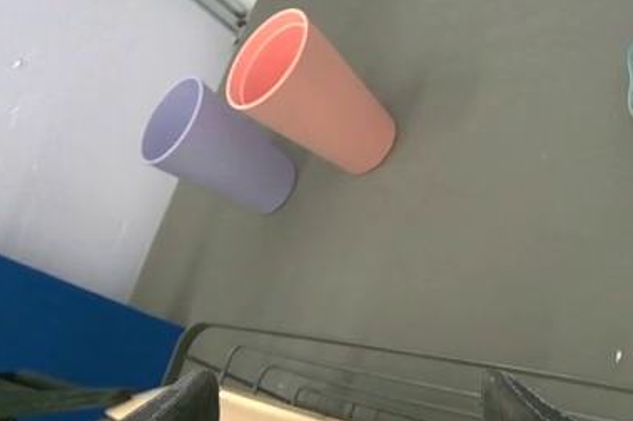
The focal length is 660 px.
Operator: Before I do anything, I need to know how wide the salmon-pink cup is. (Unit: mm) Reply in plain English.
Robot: 73 mm or so.
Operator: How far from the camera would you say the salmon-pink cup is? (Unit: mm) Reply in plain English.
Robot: About 468 mm from the camera.
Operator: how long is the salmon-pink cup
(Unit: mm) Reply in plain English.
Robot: Approximately 145 mm.
